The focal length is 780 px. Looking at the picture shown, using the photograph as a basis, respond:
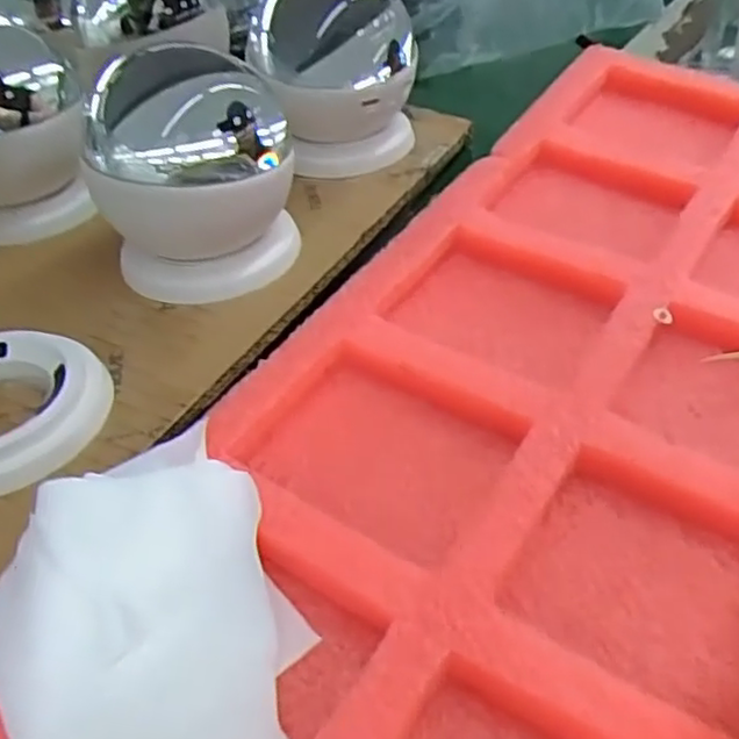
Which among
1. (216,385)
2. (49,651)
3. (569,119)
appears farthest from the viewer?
(569,119)

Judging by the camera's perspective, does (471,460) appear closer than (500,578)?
No

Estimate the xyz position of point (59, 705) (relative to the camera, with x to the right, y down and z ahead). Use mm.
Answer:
(-61, 66, 153)

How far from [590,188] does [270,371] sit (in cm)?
16.0

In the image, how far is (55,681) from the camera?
0.513 ft

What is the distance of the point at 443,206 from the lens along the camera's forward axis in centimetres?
28.4

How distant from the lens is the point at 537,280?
26.8 centimetres

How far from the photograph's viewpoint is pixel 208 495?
0.192m

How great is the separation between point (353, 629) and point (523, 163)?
0.660ft

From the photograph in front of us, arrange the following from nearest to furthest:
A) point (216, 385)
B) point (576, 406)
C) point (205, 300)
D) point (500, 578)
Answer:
1. point (500, 578)
2. point (576, 406)
3. point (216, 385)
4. point (205, 300)

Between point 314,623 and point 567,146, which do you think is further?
point 567,146

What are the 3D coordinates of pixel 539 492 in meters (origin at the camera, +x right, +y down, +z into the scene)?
(0.043, 0.031, 0.196)

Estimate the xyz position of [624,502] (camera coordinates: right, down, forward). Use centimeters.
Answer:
(6.7, 3.5, 20.6)

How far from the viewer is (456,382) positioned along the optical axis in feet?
0.741

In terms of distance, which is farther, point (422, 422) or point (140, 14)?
point (140, 14)

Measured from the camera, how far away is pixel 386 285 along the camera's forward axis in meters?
0.258

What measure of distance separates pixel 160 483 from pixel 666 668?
0.125m

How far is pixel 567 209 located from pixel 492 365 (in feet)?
0.314

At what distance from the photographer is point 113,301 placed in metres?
0.301

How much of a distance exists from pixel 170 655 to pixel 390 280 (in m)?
0.140

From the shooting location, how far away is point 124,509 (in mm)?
185

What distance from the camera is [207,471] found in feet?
0.643

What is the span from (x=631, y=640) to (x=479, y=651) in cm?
3.9
